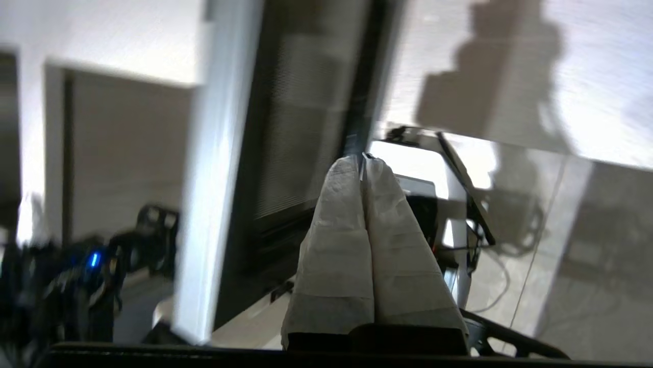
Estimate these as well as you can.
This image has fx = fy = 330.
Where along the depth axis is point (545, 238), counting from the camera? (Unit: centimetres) 105.5 cm
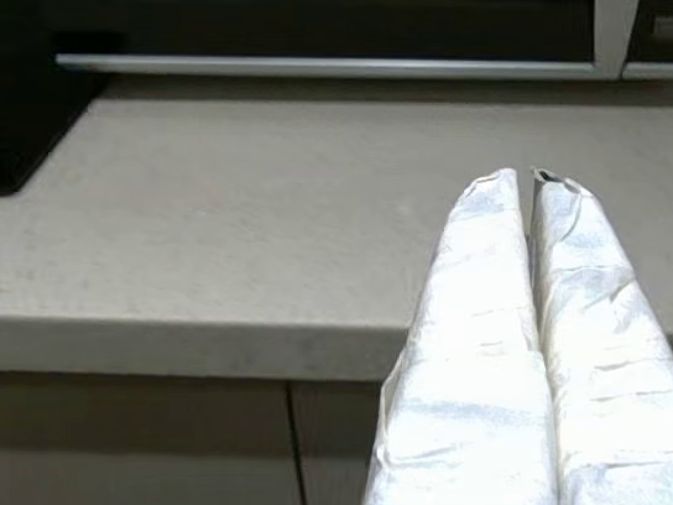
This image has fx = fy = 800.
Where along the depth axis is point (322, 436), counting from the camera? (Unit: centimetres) 44.7 cm
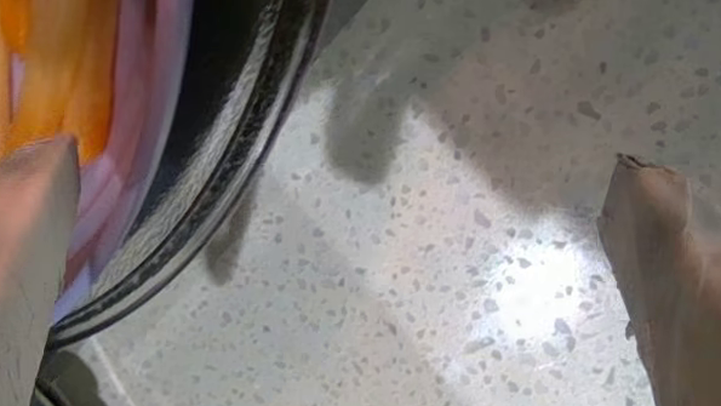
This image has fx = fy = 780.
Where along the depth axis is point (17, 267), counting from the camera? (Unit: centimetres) 9.5 cm
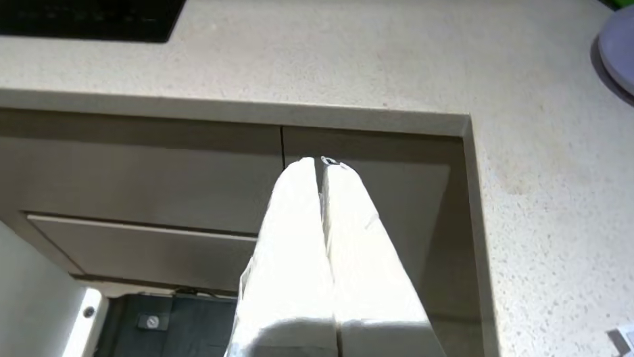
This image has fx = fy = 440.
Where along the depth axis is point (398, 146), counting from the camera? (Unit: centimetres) 56.9 cm
